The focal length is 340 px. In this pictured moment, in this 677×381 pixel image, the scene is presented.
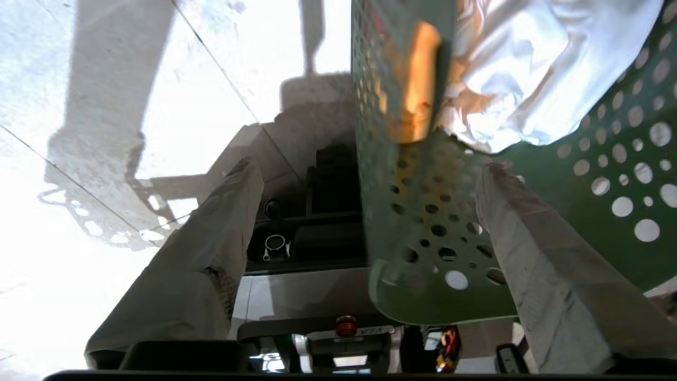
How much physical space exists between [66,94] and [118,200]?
20.8cm

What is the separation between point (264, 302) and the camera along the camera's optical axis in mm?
394

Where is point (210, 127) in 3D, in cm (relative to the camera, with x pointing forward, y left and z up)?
(54.6, 20.3, 10.7)

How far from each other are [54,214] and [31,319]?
40.3 cm

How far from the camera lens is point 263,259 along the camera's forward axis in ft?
1.29

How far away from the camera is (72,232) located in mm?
661

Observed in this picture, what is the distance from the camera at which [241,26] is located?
45.3 centimetres

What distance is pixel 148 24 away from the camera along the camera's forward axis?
44.0cm

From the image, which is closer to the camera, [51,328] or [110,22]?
[110,22]

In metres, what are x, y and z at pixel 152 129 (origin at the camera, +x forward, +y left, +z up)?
(0.537, 0.290, 0.101)

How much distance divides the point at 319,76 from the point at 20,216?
1.934 feet

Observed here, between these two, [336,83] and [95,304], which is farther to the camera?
[95,304]

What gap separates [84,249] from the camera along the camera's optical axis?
0.69m

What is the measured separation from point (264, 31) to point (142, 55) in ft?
0.55

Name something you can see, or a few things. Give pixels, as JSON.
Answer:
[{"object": "laundry basket", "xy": [607, 175]}]

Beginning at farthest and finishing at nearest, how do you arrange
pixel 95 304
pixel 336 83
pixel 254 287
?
pixel 95 304
pixel 336 83
pixel 254 287

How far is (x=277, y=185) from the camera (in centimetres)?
63.9

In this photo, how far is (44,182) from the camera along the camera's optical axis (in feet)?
1.88
